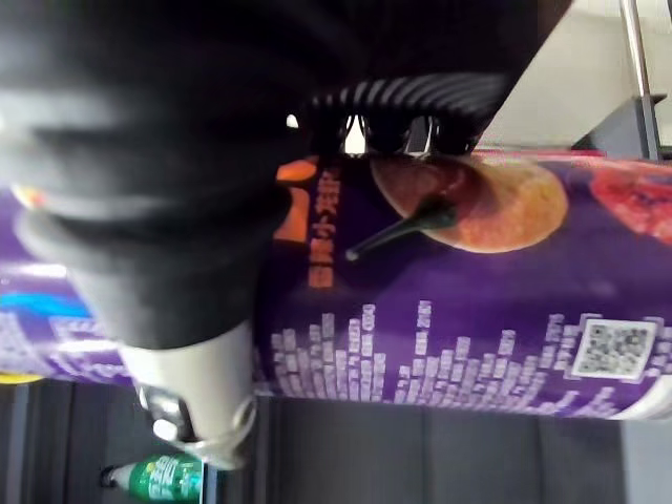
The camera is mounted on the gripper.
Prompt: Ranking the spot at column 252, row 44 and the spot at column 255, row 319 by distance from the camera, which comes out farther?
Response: I'd go with the spot at column 255, row 319.

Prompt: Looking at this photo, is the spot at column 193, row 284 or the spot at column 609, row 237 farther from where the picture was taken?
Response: I think the spot at column 609, row 237.

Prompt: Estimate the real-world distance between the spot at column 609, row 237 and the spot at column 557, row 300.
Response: About 2.1 cm apart.

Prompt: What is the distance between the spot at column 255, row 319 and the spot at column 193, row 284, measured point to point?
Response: approx 2.6 cm

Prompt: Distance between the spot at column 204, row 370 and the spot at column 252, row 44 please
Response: Around 5.9 cm.

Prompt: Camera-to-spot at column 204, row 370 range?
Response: 6.6 cm or so.

